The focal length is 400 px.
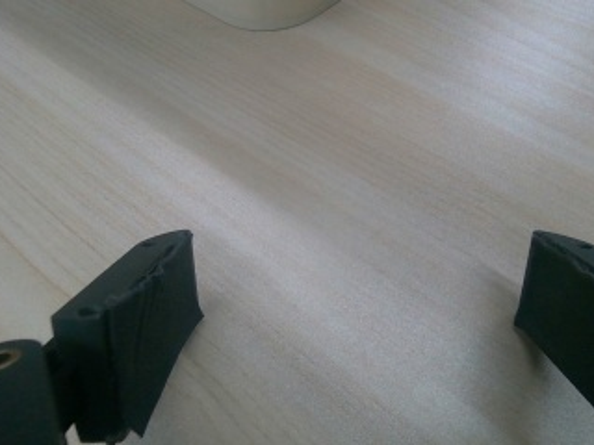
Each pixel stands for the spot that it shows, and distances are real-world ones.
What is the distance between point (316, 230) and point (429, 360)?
46 mm

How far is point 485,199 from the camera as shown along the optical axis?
119 mm

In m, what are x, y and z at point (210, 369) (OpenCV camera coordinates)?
(-0.021, 0.036, 0.100)

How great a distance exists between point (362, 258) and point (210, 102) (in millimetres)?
76

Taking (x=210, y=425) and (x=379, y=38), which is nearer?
(x=210, y=425)

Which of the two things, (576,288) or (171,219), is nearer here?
(576,288)

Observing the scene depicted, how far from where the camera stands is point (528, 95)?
13.7cm

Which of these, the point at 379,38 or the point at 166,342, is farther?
the point at 379,38

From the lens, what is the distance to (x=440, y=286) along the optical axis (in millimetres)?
107

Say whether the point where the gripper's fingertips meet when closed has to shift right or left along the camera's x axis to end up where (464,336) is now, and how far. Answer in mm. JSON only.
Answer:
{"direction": "right", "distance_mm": 28}

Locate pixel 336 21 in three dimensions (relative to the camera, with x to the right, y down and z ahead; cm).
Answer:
(1.6, -7.9, 15.8)

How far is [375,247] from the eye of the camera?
0.369ft

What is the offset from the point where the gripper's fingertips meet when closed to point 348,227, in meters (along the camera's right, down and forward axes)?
(-0.001, -0.007, 0.004)

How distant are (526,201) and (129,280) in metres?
0.11

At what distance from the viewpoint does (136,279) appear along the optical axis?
7.0cm

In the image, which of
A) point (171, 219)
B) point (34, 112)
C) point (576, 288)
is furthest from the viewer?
point (34, 112)

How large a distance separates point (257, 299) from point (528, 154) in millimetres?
97

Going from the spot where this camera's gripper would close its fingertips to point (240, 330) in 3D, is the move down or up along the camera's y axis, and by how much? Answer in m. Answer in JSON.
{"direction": "down", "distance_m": 0.019}

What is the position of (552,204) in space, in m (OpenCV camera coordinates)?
(0.077, -0.005, 0.117)

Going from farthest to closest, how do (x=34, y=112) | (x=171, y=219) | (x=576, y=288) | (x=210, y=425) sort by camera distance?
(x=34, y=112)
(x=171, y=219)
(x=210, y=425)
(x=576, y=288)

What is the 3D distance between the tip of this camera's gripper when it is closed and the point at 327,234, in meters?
0.009

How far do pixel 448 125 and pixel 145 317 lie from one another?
11.0cm

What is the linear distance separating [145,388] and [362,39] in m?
0.14

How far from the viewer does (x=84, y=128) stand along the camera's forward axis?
137 millimetres

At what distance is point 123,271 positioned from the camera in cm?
7.2

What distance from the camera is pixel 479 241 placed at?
112 mm

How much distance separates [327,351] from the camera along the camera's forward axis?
0.10 metres
